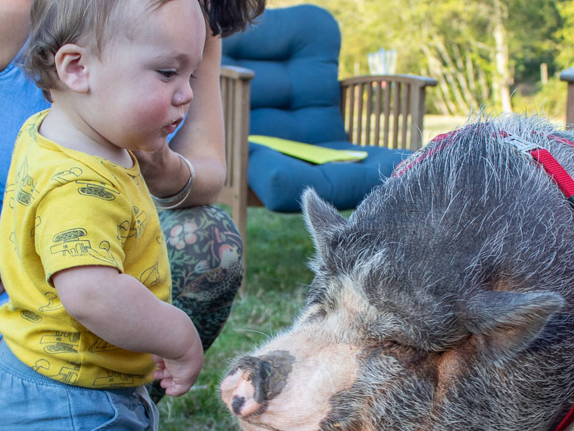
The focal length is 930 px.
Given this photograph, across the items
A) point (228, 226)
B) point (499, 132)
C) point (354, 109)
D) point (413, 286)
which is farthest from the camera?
point (354, 109)

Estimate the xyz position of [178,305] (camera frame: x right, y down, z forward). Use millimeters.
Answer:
(-290, 242, 2486)

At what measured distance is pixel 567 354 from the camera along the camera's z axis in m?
1.67

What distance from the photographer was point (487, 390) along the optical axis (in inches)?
62.2

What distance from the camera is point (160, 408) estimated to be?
3.19 meters

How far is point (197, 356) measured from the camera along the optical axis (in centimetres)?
179

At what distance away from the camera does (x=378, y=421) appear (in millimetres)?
1553

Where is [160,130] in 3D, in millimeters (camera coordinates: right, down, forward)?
(-237, -158, 1764)

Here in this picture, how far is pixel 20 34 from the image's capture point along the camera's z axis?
7.26 ft

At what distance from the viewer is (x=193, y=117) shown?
254cm

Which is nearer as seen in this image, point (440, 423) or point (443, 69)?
point (440, 423)

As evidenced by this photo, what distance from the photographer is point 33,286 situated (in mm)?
1721

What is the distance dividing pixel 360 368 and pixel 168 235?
1.07 metres

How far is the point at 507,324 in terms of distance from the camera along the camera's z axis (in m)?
1.49

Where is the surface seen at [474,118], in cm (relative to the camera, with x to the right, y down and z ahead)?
(44, -23, 216)

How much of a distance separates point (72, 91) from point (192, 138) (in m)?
0.79

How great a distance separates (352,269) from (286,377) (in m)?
0.24

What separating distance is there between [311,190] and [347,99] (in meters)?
4.92

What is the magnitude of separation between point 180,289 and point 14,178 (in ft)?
2.55

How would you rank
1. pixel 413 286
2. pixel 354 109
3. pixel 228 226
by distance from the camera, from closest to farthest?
1. pixel 413 286
2. pixel 228 226
3. pixel 354 109

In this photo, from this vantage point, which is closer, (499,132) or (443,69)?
(499,132)

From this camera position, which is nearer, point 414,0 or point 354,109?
point 354,109

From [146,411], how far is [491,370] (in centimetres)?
82
